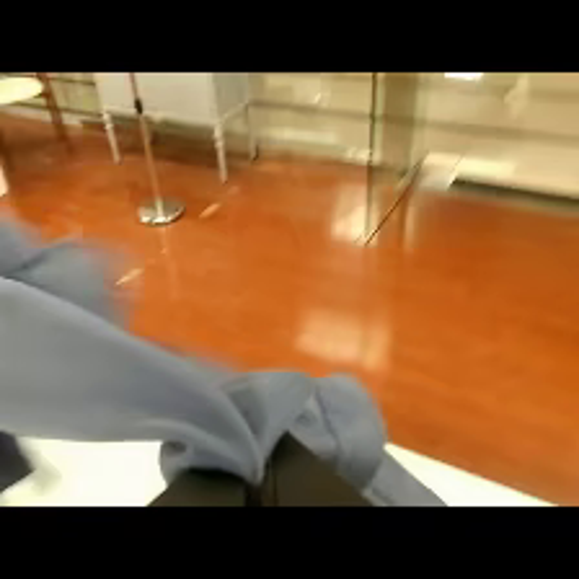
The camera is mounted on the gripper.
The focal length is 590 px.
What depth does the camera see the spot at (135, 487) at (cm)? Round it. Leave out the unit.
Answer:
86
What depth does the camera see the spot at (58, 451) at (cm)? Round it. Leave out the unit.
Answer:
93
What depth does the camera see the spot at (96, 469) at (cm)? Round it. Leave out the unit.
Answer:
89
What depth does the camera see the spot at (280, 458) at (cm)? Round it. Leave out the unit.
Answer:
16
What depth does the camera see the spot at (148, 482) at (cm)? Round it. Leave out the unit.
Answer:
86
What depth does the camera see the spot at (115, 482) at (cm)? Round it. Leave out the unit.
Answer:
87
